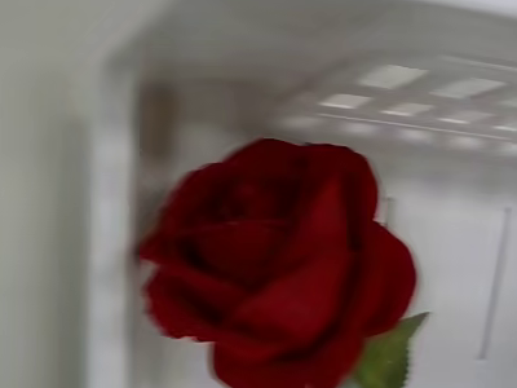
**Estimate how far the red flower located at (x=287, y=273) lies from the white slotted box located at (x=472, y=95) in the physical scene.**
8.5 cm

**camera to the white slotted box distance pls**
16.5 cm

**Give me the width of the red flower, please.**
8.0 cm

